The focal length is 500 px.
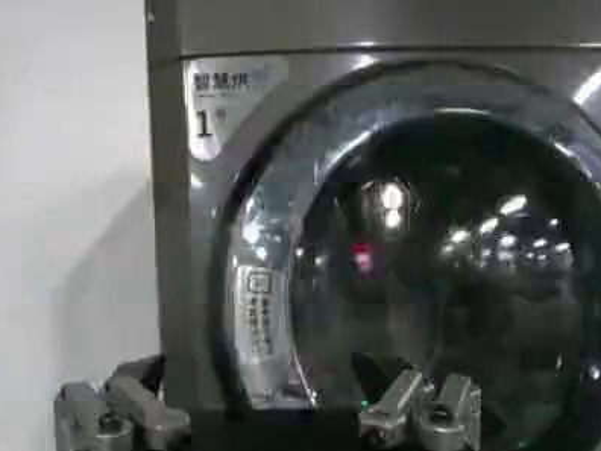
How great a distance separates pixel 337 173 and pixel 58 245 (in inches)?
40.01

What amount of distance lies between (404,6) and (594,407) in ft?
1.74

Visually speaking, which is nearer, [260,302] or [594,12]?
[260,302]

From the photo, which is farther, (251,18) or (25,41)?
(25,41)

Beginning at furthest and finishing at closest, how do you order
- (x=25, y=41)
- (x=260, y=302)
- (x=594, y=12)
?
(x=25, y=41) → (x=594, y=12) → (x=260, y=302)

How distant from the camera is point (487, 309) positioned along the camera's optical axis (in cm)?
65.7

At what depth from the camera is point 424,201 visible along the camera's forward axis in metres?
0.66

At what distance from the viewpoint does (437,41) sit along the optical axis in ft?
2.17

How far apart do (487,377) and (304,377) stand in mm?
252

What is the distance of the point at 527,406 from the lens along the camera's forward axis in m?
0.62

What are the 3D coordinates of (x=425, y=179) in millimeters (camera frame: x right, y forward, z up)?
(153, 652, 56)

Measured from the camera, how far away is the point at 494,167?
662 mm

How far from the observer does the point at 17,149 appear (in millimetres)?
1344

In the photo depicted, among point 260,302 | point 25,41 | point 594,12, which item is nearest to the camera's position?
point 260,302

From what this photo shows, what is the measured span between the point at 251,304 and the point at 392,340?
0.691 ft

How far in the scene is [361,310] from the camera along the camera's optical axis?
24.66 inches

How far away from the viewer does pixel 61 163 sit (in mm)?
1353

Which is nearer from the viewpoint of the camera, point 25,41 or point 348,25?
point 348,25

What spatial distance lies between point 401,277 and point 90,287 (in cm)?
94.7

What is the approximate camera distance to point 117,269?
1.31 metres

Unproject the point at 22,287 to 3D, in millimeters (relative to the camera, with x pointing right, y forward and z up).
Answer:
(-754, 1268, -167)

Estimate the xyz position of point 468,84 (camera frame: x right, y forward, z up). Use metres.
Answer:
(0.197, 0.635, 0.168)

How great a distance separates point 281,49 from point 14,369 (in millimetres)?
1113
